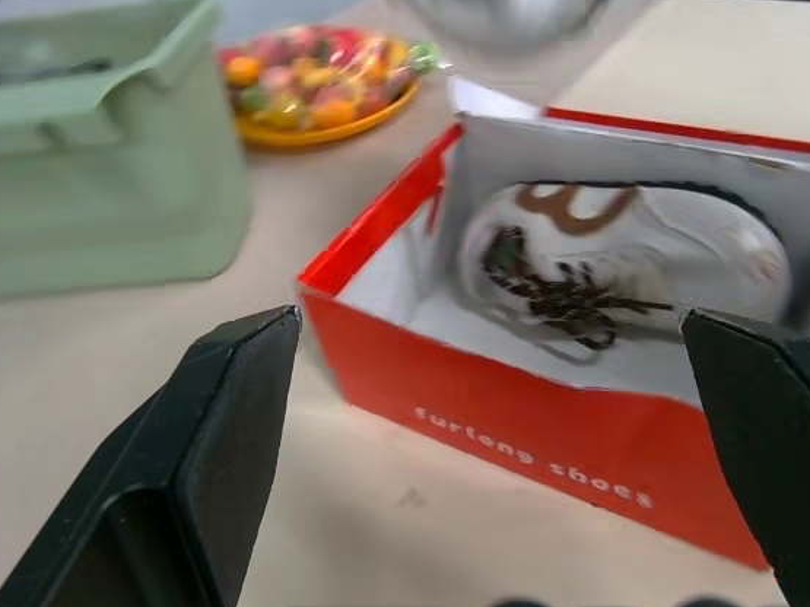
Q: What would a ruler say the white shoe is, lengthwise? Measure in cm. Answer in JSON.
A: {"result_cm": 15}
Q: What width must the gripper clear to close on the white shoe? Measure in cm. Answer in JSON.
A: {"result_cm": 7}
